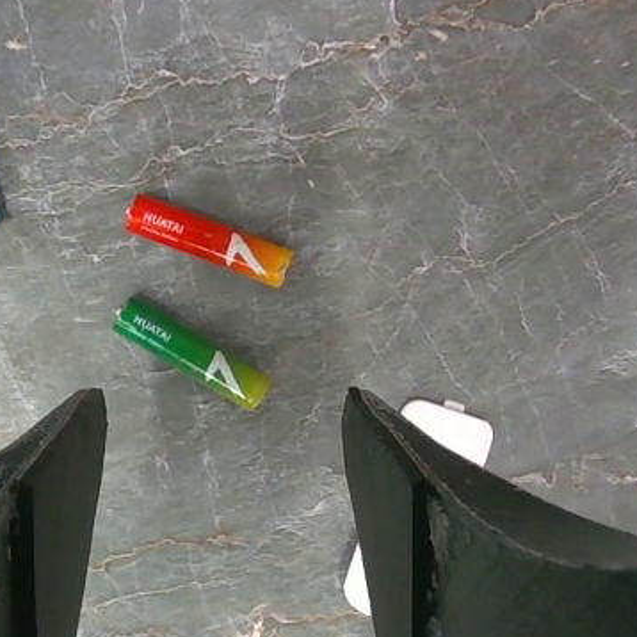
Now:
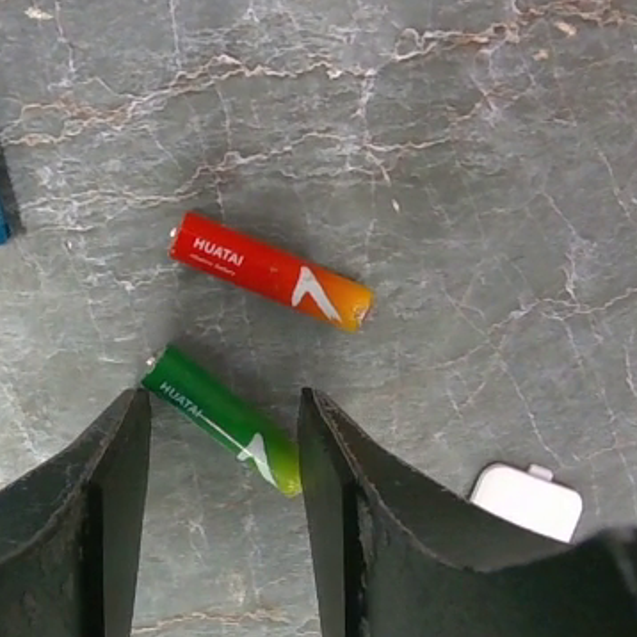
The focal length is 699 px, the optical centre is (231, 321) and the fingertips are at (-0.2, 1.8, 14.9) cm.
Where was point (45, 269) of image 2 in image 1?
[27, 247]
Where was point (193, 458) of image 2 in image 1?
[155, 402]
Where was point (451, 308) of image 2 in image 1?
[364, 266]
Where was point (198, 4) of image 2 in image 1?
[141, 31]
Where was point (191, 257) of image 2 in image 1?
[142, 228]
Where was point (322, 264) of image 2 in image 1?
[253, 233]
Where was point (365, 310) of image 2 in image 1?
[287, 267]
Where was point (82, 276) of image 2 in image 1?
[58, 251]
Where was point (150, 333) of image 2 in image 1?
[114, 297]
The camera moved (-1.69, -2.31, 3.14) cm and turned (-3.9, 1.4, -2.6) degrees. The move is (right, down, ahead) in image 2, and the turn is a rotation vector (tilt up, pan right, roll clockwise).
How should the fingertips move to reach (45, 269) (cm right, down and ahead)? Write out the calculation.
Match in image 1: (27, 247)
Lens distortion: small
With the camera's turn undone = (27, 247) rotated by (3.9, -1.4, 2.6) degrees = (11, 188)
Shift in y = 188 - 269 = -81 px
Pixels from centre = 188 - 321 = -133 px
Depth = (focal length * move down - pixels from centre * move ahead) / shift = (699 * (-2.31) - (-133) * 3.14) / (-81) = (-1614.69 - (-417.62)) / (-81) = -1197.07 / (-81) = 14.8 cm
Right of the camera = (x - centre x) * depth / focal length = (45 - 231) * 14.8 / 699 = -3.9 cm
Down from the camera = (y - centre y) * depth / focal length = (269 - 321) * 14.8 / 699 = -1.1 cm
From the fingertips = (right, down, depth) - fingertips = (-3.9, -1.1, 14.8) - (-0.2, 1.8, 14.9) = (-3.7, -2.9, -0.1) cm
Between the fingers? no
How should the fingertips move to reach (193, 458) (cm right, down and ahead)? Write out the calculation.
Match in image 1: (155, 402)
Lens distortion: small
With the camera's turn undone = (155, 402) rotated by (3.9, -1.4, 2.6) degrees = (136, 350)
Shift in y = 350 - 458 = -108 px
Pixels from centre = 350 - 321 = 29 px
Depth = (focal length * move down - pixels from centre * move ahead) / shift = (699 * (-2.31) - 29 * 3.14) / (-108) = (-1614.69 - 91.06) / (-108) = -1705.75 / (-108) = 15.8 cm
Right of the camera = (x - centre x) * depth / focal length = (193 - 231) * 15.8 / 699 = -0.9 cm
Down from the camera = (y - centre y) * depth / focal length = (458 - 321) * 15.8 / 699 = 3.1 cm
From the fingertips = (right, down, depth) - fingertips = (-0.9, 3.1, 15.8) - (-0.2, 1.8, 14.9) = (-0.7, 1.3, 0.9) cm
Between the fingers? maybe
